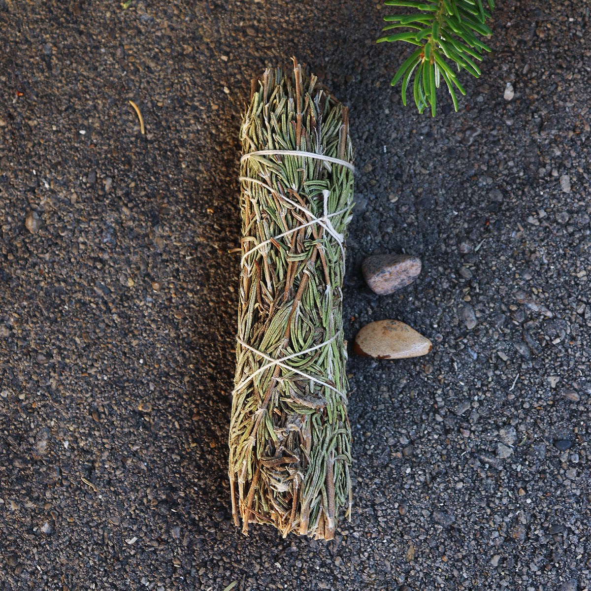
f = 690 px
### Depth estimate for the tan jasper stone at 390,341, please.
23.6 cm

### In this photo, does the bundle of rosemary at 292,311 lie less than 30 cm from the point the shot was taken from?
yes

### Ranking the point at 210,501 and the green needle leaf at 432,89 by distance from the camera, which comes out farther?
the point at 210,501

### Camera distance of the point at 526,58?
24.2 cm

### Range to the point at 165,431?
24.2 cm

